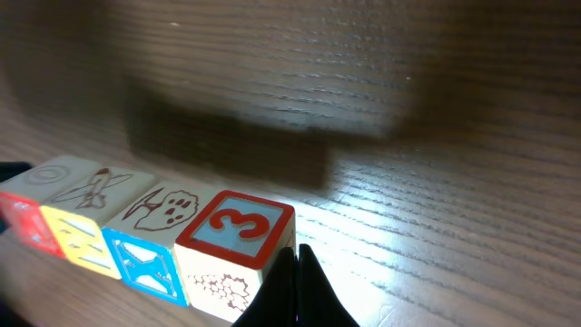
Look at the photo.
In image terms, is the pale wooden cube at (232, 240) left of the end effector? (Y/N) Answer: Y.
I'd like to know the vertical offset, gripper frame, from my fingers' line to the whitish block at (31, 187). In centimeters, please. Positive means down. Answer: -0.9
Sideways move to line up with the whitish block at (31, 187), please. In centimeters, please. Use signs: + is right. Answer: -11.1
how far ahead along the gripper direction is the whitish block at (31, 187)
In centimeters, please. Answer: 3.7
